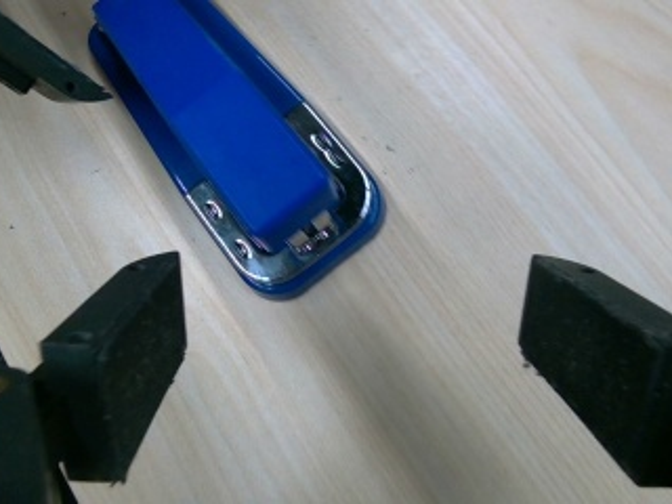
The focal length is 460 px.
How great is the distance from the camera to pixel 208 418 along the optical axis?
6.28 inches

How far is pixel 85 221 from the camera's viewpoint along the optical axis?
173mm

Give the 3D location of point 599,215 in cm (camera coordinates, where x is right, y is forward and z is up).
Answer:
(8.9, 16.0, 1.3)

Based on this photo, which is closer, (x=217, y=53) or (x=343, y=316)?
(x=217, y=53)

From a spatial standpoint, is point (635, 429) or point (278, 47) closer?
point (635, 429)

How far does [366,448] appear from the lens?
0.506ft

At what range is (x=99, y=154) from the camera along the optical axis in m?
0.177

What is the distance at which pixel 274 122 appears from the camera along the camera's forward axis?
110mm

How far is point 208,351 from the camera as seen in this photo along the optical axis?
0.534 feet

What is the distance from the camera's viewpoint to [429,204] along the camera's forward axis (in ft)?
0.539

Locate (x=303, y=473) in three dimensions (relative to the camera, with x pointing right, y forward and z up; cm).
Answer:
(-1.1, 15.5, -7.5)

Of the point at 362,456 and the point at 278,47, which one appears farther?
the point at 278,47

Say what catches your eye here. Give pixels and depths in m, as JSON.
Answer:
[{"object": "stapler", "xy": [225, 135], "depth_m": 0.111}]

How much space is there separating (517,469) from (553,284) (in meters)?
0.091

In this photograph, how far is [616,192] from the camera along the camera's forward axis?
160mm

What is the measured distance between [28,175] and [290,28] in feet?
0.398

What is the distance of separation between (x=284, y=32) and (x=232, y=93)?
80 mm

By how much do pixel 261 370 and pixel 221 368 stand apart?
0.015 m
